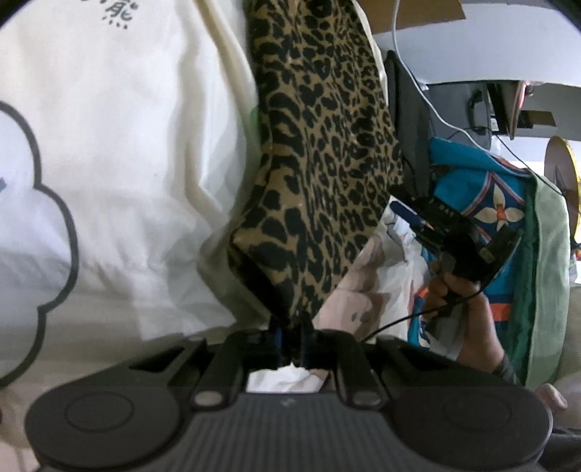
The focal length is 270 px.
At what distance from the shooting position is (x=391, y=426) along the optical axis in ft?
0.152

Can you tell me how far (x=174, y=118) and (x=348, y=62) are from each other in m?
0.254

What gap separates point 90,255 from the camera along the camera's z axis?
0.089 metres

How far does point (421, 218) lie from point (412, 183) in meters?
0.154

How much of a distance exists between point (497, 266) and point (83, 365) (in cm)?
37.8

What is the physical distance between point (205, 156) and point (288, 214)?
5.7 centimetres

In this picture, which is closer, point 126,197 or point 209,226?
point 126,197

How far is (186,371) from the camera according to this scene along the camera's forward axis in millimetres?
74

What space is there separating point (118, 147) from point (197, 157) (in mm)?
44

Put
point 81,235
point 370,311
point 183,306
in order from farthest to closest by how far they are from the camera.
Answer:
point 370,311 → point 183,306 → point 81,235

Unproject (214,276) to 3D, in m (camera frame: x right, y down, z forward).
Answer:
(-0.042, 0.014, 0.145)

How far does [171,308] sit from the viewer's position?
0.122m

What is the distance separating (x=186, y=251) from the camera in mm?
130

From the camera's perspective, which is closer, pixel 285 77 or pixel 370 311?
pixel 285 77

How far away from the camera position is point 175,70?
116 millimetres

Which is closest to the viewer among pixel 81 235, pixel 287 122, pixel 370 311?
pixel 81 235

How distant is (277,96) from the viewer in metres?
0.159

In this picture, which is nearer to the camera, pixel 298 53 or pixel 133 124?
pixel 133 124

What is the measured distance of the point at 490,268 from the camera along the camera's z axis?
25.7cm

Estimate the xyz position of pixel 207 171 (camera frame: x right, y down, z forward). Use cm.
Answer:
(-4.6, -4.4, 13.9)

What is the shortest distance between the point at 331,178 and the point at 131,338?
198 millimetres

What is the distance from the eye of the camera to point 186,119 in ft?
0.412

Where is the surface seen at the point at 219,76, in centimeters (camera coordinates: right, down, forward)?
(-4.5, -11.2, 14.2)
